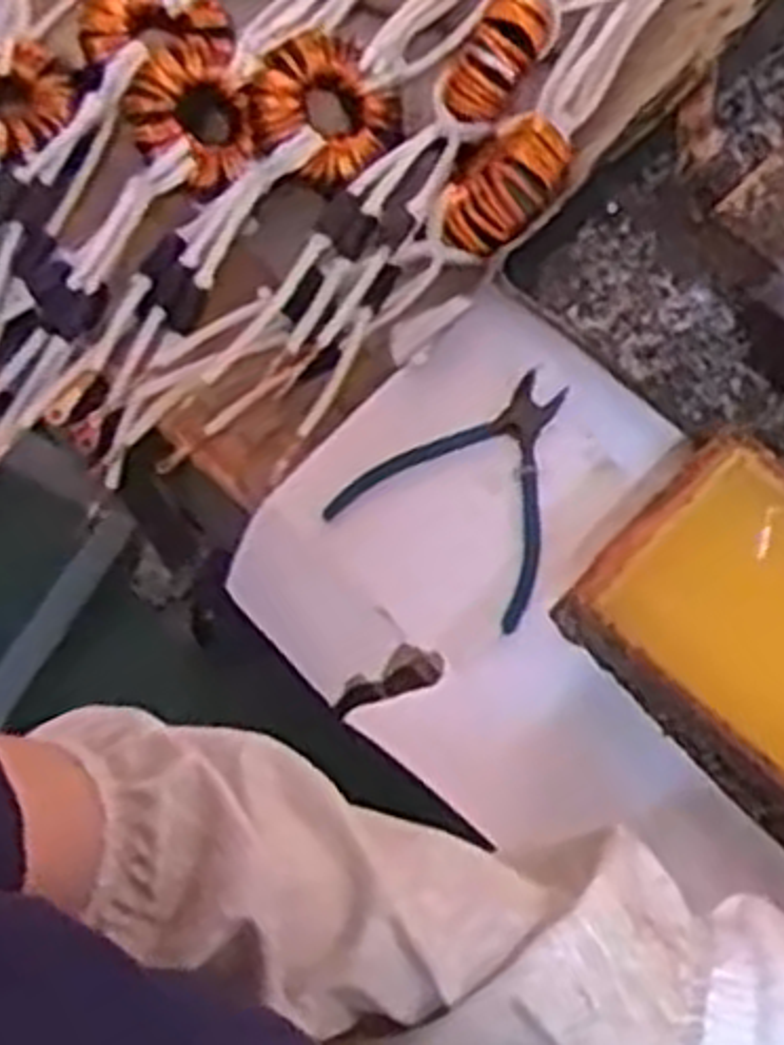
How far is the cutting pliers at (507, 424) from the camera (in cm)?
77.1
